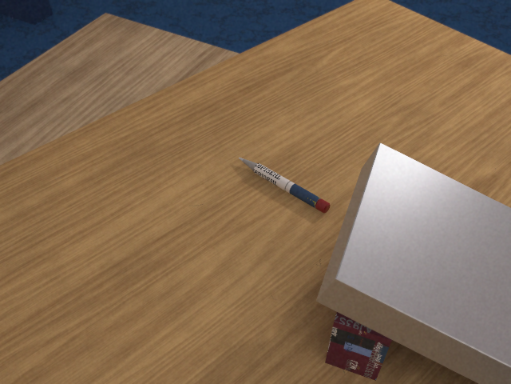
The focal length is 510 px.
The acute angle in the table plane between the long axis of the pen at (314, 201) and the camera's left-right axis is 40°.
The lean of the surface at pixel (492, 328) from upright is 73°.
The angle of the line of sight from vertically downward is 43°.
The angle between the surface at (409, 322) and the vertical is 0°.
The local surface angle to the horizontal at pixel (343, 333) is 90°.
